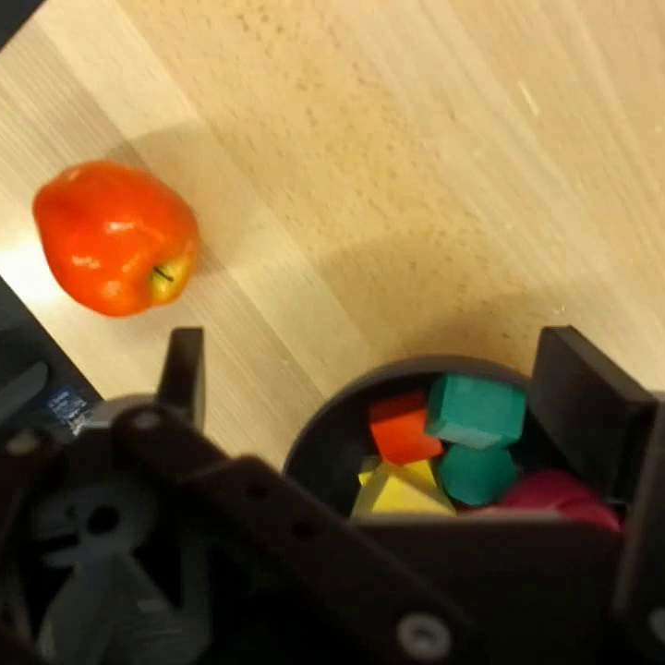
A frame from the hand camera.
[request] Estimate the camera's range to the orange-red apple at (118,238).
A: 32.5 cm
B: 47.8 cm
C: 70.3 cm
[reply] A
[request] Measure the width of the orange-red apple at (118,238) from the image.
A: 2.1 cm
B: 7.6 cm
C: 4.0 cm
[reply] B
